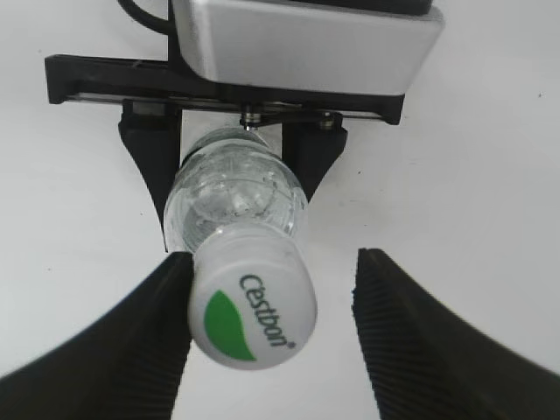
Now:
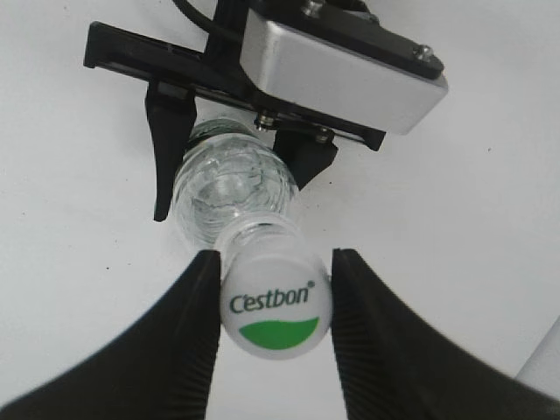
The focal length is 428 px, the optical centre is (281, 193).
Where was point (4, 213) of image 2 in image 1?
[28, 270]
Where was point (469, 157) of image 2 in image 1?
[519, 110]
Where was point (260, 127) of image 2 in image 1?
[247, 126]
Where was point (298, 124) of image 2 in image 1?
[294, 114]
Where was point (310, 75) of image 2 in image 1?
[257, 45]
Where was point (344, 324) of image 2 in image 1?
on the gripper
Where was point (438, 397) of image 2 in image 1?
on the gripper
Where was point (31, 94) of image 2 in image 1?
[27, 145]
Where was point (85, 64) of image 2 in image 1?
[50, 101]
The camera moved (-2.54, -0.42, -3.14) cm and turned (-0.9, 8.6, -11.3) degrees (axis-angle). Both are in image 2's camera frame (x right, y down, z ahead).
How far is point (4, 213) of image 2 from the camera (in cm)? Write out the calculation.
Same point in image 1: (28, 270)
Lens distortion: small
Without the rotation = (28, 270) rotated by (0.9, -8.6, 11.3) degrees = (-78, 208)
Parallax in x = -78 − 4 = -82 px
Pixels from centre = -78 − 281 = -359 px
Depth = (focal length × move right − pixels from centre × move ahead) / parallax = (428 × (-2.54) − (-359) × (-3.14)) / (-82) = (-1087.12 − 1127.26) / (-82) = -2214.38 / (-82) = 27.0 cm
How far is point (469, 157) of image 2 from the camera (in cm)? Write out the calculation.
Same point in image 1: (519, 110)
Lens distortion: small
Without the rotation = (519, 110) rotated by (0.9, -8.6, 11.3) degrees = (453, 148)
Parallax in x = 453 − 469 = -16 px
Pixels from centre = 453 − 281 = 172 px
Depth = (focal length × move right − pixels from centre × move ahead) / parallax = (428 × (-2.54) − 172 × (-3.14)) / (-16) = (-1087.12 − (-540.08)) / (-16) = -547.04 / (-16) = 34.2 cm
